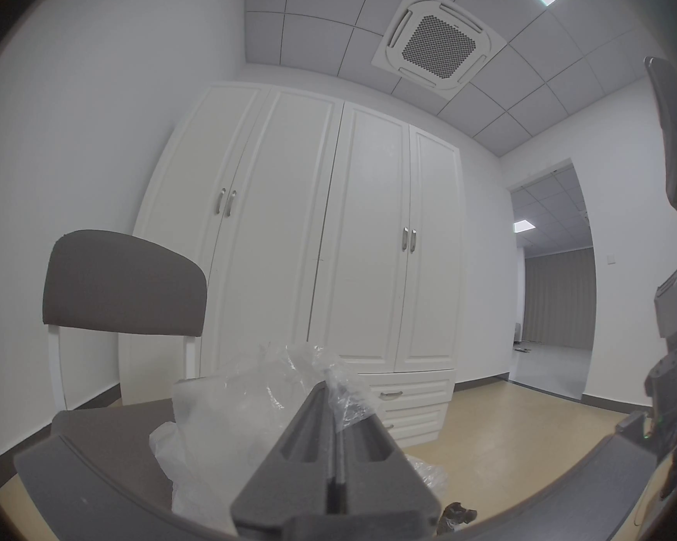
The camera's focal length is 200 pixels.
Between the spot at pixel (503, 246) and the spot at pixel (266, 139), the object deeper in the scene is the spot at pixel (503, 246).
The distance from the camera to the spot at pixel (385, 374) is 0.788 meters.
The estimated depth of the spot at pixel (179, 248) from the camera is 0.635 meters.
